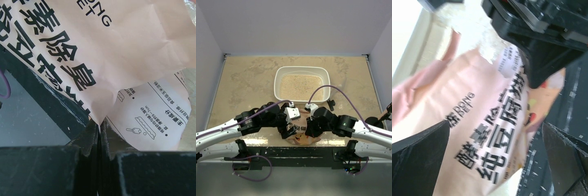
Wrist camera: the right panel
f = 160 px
<question>If you stretched a string from pixel x=434, y=72 straight to pixel x=444, y=139, how long would it be in cm? No need to be exact.</question>
<answer>About 8 cm</answer>
<question>If you stretched a string from pixel x=577, y=14 straight to the bag near x=481, y=122, how long would it be in cm? No need to be exact.</question>
<answer>About 14 cm</answer>
<question>If you stretched a string from pixel x=554, y=21 straight to pixel x=534, y=185, how long would it be in cm? No need to be exact.</question>
<answer>About 30 cm</answer>
